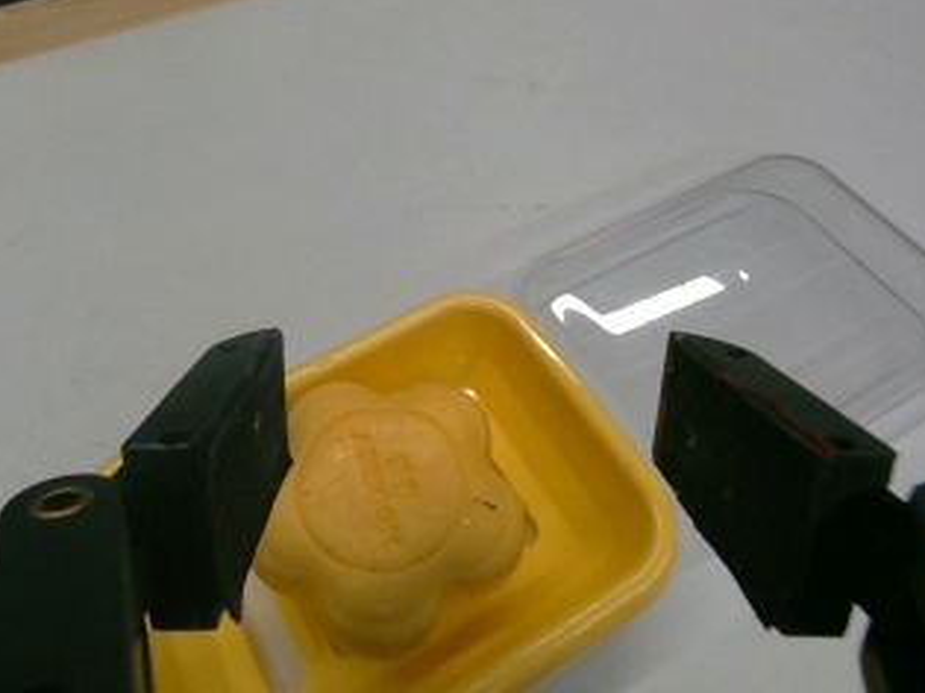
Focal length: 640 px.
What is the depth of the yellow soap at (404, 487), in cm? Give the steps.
Physical size ≈ 6.1 cm
Endpoints: (366, 653), (429, 385)
Size in pixels = √((429 − 366)² + (653 − 385)²) = 275 px
Depth = focal length × physical size ÷ size in pixels = 640 × 6.1 ÷ 275 = 14.2 cm
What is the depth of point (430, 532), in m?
0.135
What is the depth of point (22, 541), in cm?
6.0
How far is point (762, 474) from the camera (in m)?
0.076
